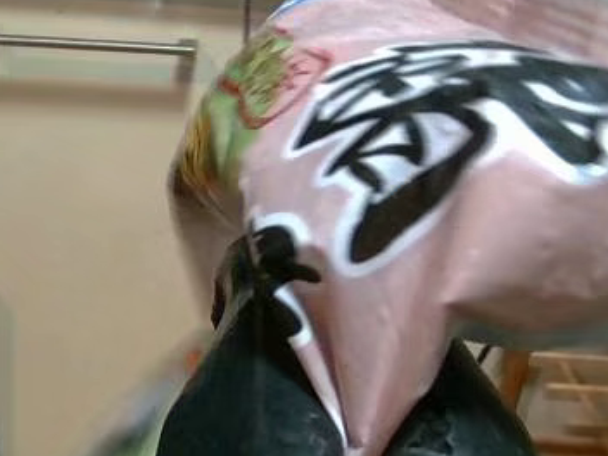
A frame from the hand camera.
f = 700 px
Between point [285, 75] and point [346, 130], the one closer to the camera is point [346, 130].
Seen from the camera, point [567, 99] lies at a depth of 68 millimeters.
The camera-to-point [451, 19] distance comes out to 105 millimeters.
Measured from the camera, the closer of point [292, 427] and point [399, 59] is point [292, 427].
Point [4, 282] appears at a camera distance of 736 millimeters.
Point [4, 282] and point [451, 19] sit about 725 millimeters from each other.
